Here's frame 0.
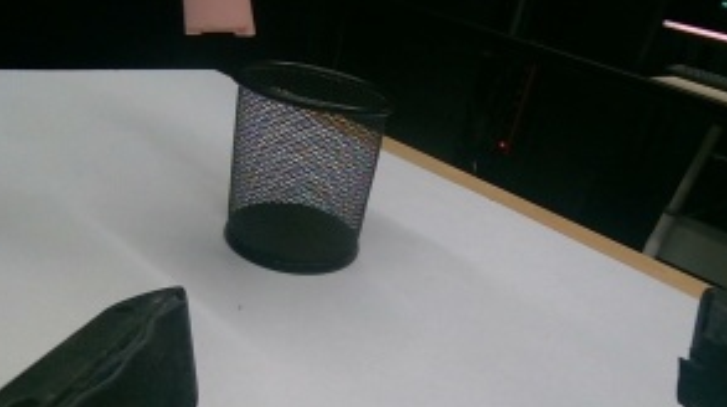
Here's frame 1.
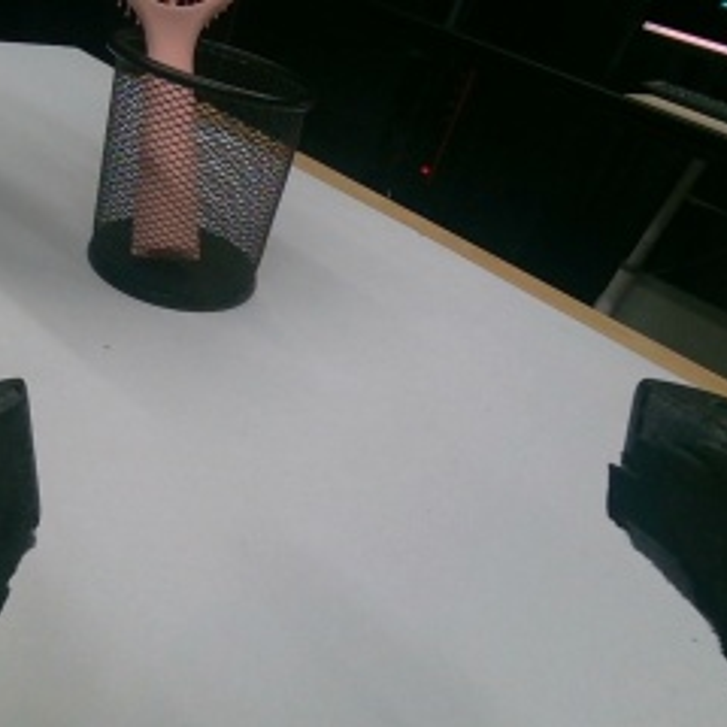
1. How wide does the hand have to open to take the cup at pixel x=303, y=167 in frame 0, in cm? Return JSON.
{"value_cm": 7.7}
